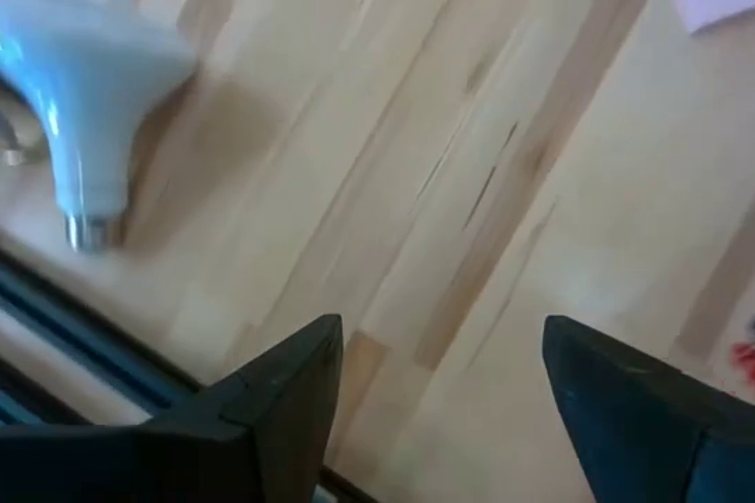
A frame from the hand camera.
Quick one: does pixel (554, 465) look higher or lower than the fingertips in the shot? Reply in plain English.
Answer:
Pixel (554, 465) is lower in the shot.
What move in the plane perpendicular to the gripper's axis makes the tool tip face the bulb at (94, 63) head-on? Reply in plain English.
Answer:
Needs 15.4 centimetres left and 6.8 centimetres up to point at the bulb at (94, 63).
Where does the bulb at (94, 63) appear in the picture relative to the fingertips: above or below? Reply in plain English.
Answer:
In the picture, the bulb at (94, 63) is above the fingertips.
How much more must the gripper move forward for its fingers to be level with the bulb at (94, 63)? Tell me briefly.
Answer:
About 12.8 centimetres, forward only.
